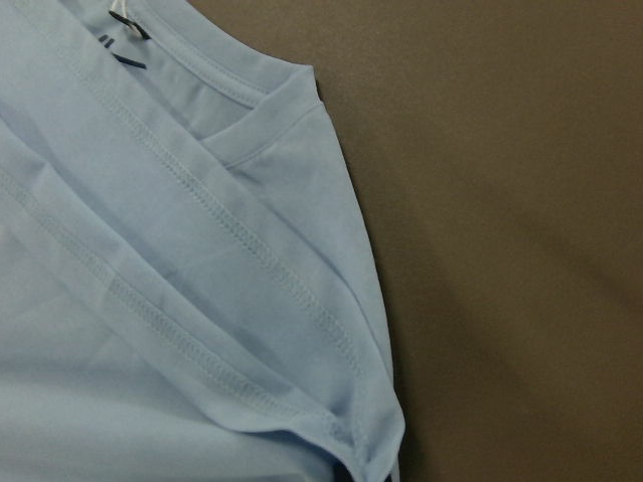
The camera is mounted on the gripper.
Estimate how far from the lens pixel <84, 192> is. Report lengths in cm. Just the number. 21.8
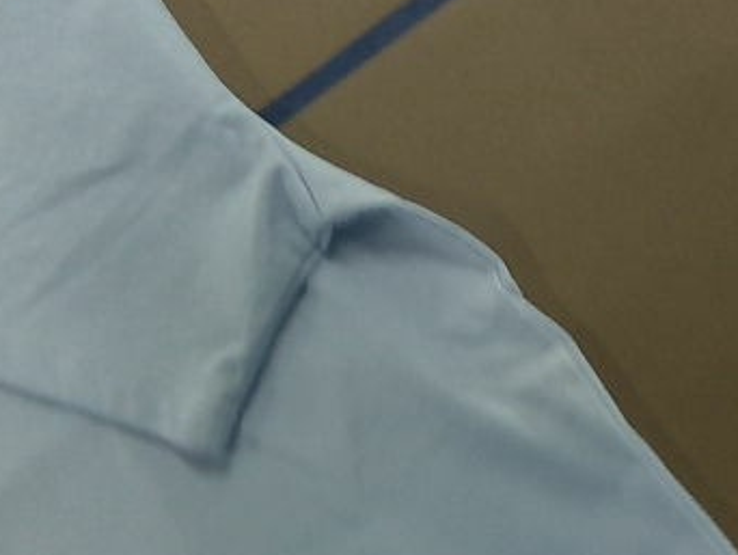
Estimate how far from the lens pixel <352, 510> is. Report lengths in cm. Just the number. 33.6
